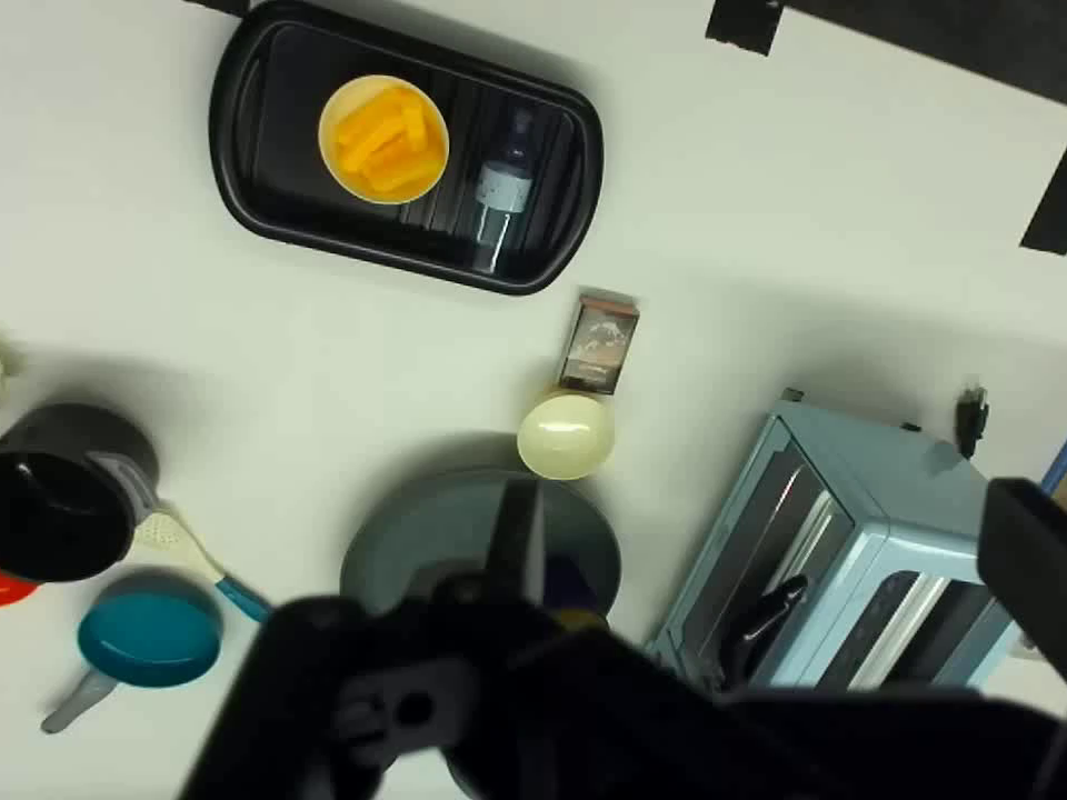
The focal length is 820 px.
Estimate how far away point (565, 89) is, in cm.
54.0
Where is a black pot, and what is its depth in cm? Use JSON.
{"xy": [51, 512], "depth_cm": 63.8}
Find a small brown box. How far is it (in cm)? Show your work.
Position in the image: (598, 345)
Opposite edges: (585, 393), (612, 294)
Apparent span = √((612 - 585)² + (393 - 294)²) = 103 px
Actual span ≈ 8.6 cm
Depth = focal length × actual span / apparent span = 820 × 8.6 / 103 = 68.5 cm
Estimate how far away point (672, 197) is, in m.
0.621
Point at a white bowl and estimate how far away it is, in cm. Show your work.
Position in the image: (355, 98)
Opposite edges: (322, 109), (443, 170)
Apparent span = √((443 - 322)² + (170 - 109)²) = 136 px
Actual span ≈ 8.5 cm
Depth = focal length × actual span / apparent span = 820 × 8.5 / 136 = 51.2 cm
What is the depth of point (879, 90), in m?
0.607
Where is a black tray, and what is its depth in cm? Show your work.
Position in the image: (275, 146)
Opposite edges: (211, 97), (595, 213)
Apparent span = √((595 - 211)² + (213 - 97)²) = 401 px
Actual span ≈ 25.9 cm
Depth = focal length × actual span / apparent span = 820 × 25.9 / 401 = 53.0 cm
